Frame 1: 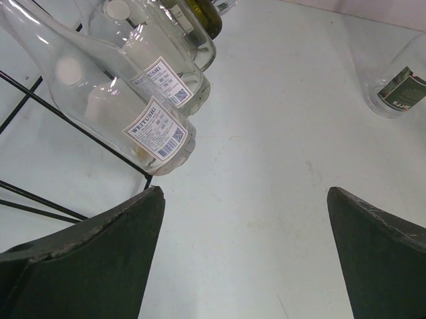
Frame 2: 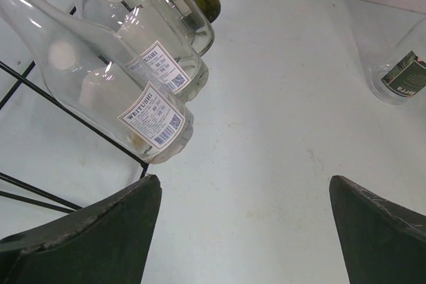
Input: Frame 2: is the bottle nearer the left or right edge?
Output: left
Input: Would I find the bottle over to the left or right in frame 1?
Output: left
